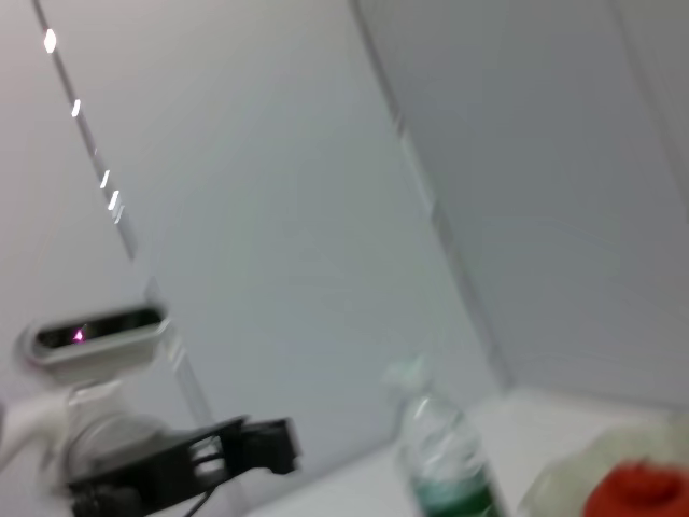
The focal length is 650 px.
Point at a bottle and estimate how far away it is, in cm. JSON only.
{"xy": [443, 463], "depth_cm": 45.3}
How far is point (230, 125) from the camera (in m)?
0.862
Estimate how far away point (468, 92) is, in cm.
77.7
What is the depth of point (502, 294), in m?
0.868
